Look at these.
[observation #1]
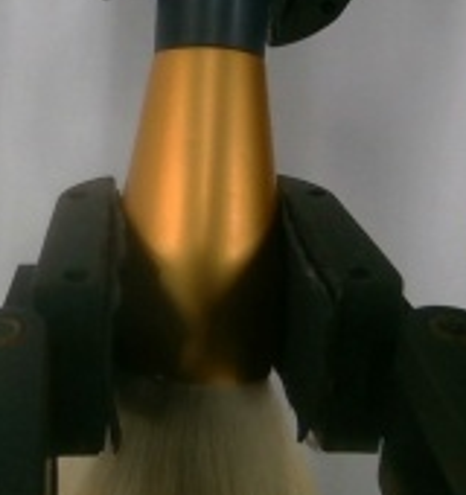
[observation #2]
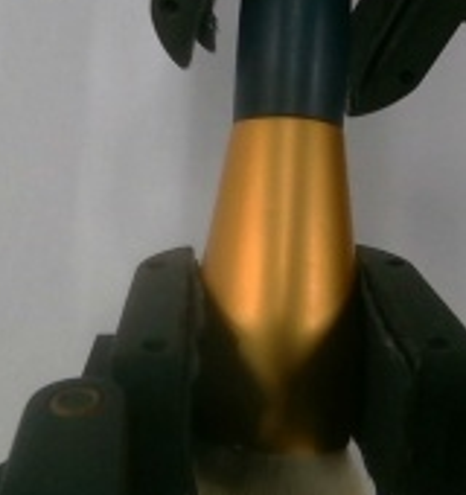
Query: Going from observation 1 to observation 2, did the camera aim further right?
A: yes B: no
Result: B
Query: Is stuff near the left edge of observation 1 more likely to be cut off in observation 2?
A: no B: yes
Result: A
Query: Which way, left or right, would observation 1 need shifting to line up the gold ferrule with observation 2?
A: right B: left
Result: A
